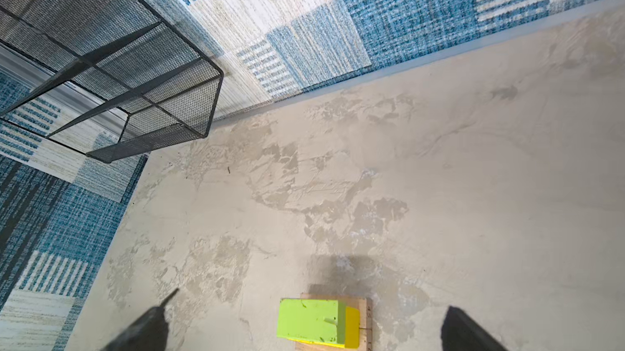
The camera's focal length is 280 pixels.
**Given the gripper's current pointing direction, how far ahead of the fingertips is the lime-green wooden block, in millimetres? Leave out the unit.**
96

